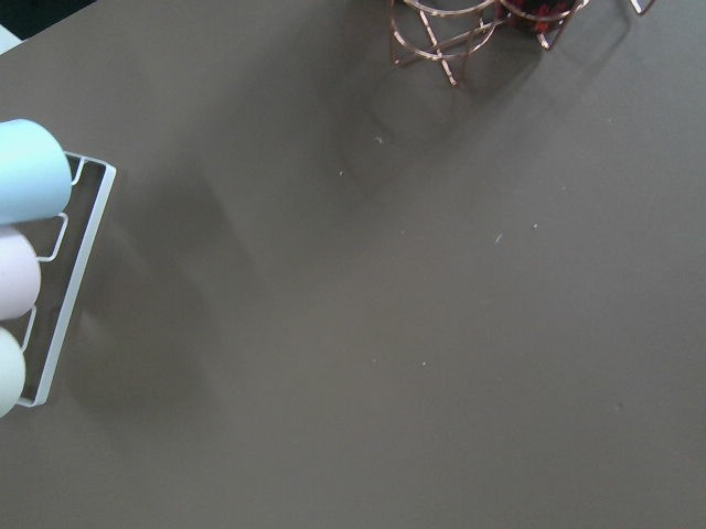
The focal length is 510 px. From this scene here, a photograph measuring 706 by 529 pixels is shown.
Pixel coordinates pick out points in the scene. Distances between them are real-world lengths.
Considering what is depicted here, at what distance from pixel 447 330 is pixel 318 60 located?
271mm

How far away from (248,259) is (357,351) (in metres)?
0.122

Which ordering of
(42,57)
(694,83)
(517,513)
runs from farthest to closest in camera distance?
(42,57)
(694,83)
(517,513)

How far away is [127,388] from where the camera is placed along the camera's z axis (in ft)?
1.421

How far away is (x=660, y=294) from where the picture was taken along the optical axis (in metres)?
0.422

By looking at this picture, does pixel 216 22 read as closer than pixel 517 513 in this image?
No

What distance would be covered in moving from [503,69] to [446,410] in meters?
0.302

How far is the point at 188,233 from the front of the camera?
45.6 centimetres

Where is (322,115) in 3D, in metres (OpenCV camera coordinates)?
(-0.028, -0.137, 0.460)

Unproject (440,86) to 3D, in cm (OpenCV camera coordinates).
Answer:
(7.8, -16.2, 45.8)

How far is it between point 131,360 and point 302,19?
0.345 metres

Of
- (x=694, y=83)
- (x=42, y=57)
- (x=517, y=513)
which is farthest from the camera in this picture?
(x=42, y=57)

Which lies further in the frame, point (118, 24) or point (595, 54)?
point (118, 24)

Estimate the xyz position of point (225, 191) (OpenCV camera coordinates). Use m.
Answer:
(-0.114, -0.068, 0.459)

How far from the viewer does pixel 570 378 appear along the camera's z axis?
1.362ft

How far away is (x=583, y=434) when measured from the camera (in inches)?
16.09

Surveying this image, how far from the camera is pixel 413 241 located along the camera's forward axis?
1.436 feet

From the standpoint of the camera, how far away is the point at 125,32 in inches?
19.54

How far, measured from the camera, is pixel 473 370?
418 millimetres

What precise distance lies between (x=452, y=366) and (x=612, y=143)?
0.236m

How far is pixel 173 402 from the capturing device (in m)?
0.429

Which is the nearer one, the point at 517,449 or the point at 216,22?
the point at 517,449

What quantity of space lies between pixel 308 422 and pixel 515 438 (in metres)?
0.167
